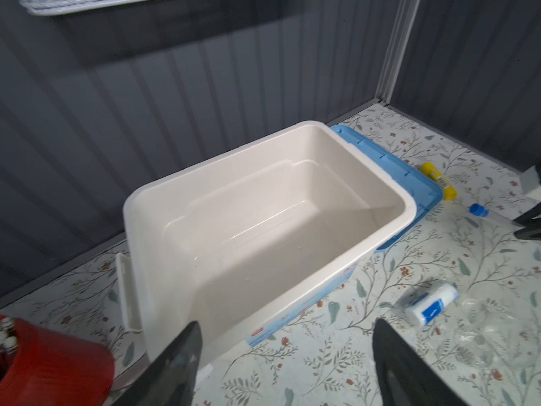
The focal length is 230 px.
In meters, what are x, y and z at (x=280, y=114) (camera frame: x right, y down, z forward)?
(0.027, -0.215, 0.594)

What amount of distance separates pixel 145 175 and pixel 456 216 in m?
0.65

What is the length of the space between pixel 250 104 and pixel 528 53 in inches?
24.51

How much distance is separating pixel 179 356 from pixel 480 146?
0.86 meters

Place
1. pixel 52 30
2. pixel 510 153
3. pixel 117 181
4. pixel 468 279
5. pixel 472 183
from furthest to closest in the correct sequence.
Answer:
pixel 510 153 → pixel 472 183 → pixel 117 181 → pixel 468 279 → pixel 52 30

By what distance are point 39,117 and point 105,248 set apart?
0.811ft

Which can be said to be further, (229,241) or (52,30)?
(229,241)

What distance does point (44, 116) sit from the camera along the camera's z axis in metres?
0.35

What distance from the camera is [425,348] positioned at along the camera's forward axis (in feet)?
1.06

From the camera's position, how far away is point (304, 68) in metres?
0.55

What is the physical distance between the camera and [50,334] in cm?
28.2

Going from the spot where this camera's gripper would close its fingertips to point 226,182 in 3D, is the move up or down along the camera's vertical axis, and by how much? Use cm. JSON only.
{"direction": "up", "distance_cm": 8.3}

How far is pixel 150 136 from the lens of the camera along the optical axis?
447mm

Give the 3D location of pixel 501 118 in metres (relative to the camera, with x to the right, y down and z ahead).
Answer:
(0.599, -0.205, 0.546)

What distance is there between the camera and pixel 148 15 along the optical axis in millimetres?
346

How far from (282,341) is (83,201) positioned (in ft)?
1.41

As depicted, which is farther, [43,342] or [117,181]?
[117,181]

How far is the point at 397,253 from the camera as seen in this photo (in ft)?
1.37

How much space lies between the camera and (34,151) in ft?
1.21

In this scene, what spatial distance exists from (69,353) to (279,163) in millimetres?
369

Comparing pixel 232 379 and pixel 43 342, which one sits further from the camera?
pixel 232 379

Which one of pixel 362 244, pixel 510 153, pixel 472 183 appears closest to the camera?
pixel 362 244

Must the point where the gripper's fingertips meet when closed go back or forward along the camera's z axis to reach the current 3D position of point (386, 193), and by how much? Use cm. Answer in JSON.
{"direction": "forward", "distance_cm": 20.8}

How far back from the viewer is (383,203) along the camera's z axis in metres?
0.31

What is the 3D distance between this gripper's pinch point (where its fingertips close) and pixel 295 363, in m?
0.29

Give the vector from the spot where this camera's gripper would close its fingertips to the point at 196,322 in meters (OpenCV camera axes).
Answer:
(-0.036, -0.004, 0.003)

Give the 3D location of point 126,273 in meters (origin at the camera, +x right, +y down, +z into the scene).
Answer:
(-0.167, 0.077, 0.280)
